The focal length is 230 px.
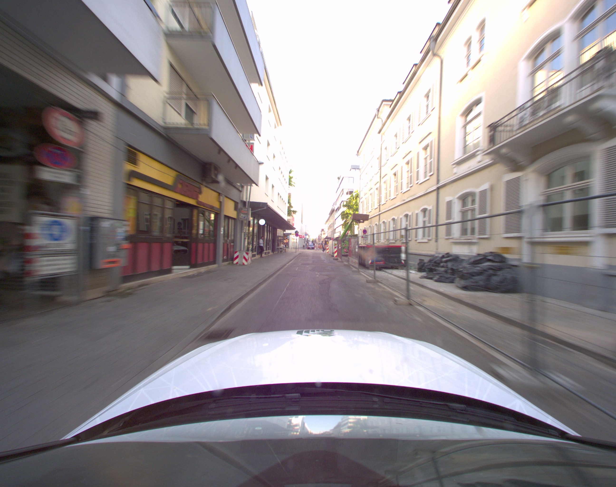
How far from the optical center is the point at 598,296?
559 cm

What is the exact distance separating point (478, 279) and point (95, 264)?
34.9 ft

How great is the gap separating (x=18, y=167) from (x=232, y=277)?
599 centimetres

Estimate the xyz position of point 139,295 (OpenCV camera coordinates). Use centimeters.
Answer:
(-415, 127, 554)

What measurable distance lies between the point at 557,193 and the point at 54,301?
1349 centimetres

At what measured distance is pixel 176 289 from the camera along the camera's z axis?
6.39 metres

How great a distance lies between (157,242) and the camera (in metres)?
7.04

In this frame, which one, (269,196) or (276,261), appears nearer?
(276,261)

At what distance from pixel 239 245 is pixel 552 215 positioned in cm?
1411

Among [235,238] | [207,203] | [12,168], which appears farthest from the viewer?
[235,238]

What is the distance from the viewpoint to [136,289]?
5997mm

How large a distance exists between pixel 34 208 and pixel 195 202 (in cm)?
432

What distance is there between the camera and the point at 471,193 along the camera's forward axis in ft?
34.8

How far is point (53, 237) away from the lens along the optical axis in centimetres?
492

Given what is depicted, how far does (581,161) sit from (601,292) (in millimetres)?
3626

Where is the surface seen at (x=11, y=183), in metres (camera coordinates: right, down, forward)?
(-6.42, -1.23, 4.92)

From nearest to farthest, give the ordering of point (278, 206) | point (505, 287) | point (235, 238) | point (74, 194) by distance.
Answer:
point (74, 194), point (505, 287), point (235, 238), point (278, 206)

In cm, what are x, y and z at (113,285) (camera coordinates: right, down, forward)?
(-461, 99, 535)

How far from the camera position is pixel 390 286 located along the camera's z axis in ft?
28.5

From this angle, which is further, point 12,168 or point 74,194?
point 12,168

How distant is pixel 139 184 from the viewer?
6.11 metres

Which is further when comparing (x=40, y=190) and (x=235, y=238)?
(x=235, y=238)

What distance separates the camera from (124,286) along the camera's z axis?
18.8 ft
